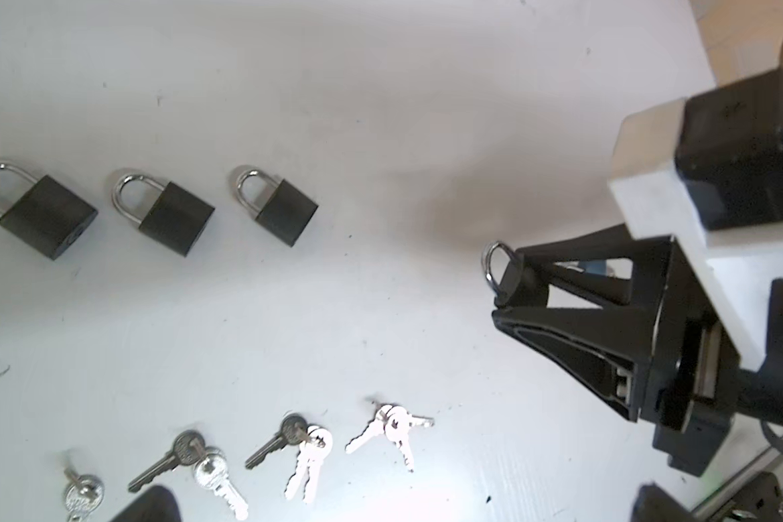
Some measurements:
Prompt: If the image were rotated 90 degrees clockwise, would the silver key at (209, 470) be below or above the black padlock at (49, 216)? Format: JSON
Response: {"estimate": "below"}

Prompt: Suppose something hits the silver key at (209, 470) on the side next to the black padlock. Does the silver key at (209, 470) move left or right in the image? Format: JSON
Response: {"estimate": "right"}

